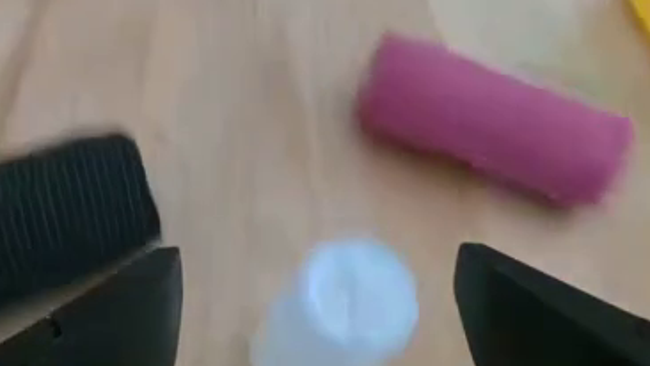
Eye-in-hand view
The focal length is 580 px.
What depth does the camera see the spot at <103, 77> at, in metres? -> Estimated at 0.224 m.
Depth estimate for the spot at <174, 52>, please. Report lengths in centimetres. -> About 24.2 cm.
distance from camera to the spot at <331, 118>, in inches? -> 9.9 in, roughly.
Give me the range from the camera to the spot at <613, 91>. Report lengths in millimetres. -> The camera is 317 mm from the spot at <613, 91>.
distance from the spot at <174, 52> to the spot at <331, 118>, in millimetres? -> Around 73 mm.
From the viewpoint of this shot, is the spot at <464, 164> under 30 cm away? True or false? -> True.
